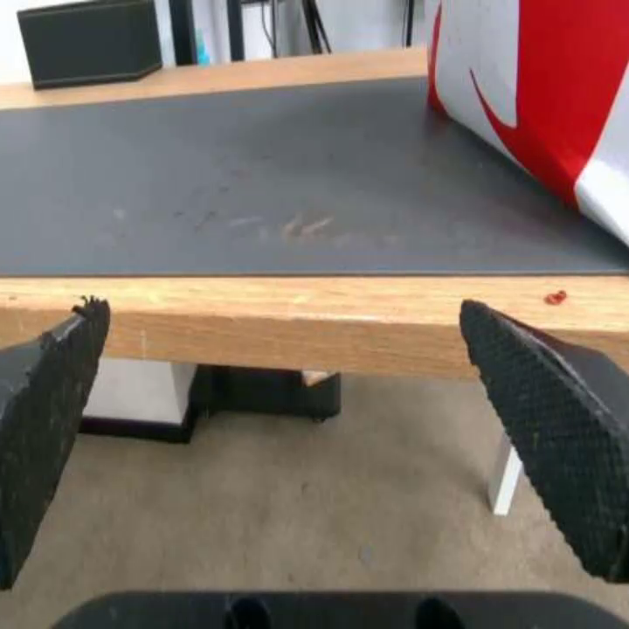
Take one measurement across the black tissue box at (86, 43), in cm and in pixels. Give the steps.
True size ≈ 22.9 cm
Edges: (25, 50), (157, 35)
Size in the image = √((157 - 25)² + (50 - 35)²) = 133 px
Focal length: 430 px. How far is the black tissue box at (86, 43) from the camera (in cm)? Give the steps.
Depth = focal length × true size / size in the image = 430 × 22.9 / 133 = 74.0 cm
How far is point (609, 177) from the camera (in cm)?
19.0
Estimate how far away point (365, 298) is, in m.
0.205
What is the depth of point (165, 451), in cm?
129.0
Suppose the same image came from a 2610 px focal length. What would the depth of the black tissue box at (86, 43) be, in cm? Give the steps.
Depth = focal length × true size / size in the image = 2610 × 22.9 / 133 = 449.4 cm
